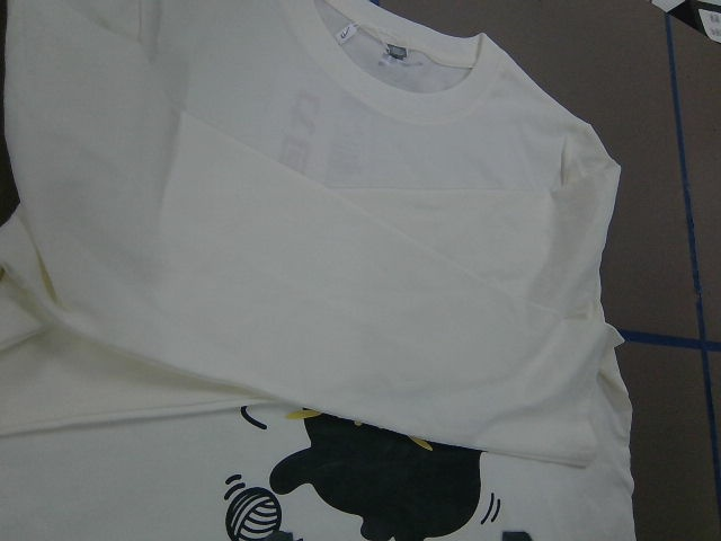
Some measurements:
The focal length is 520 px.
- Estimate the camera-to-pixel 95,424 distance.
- roughly 264 millimeters
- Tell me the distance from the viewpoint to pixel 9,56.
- roughly 278 millimeters
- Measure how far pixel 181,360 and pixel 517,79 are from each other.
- roughly 377 millimeters
